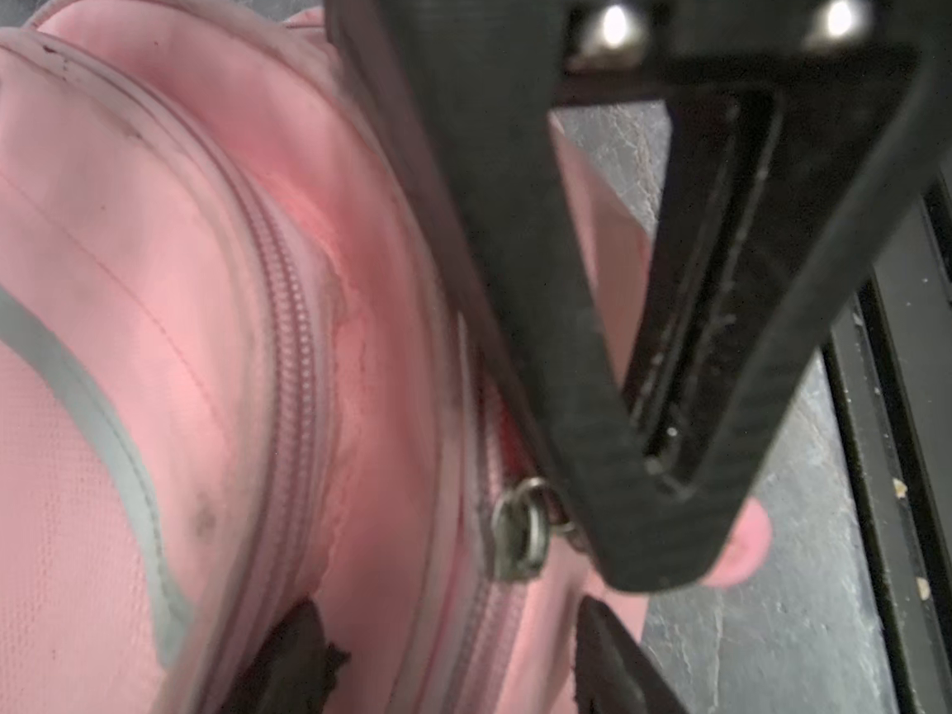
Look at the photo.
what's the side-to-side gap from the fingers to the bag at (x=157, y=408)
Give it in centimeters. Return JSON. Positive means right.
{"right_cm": -5.1}
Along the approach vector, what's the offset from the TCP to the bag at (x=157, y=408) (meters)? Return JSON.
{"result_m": 0.019}
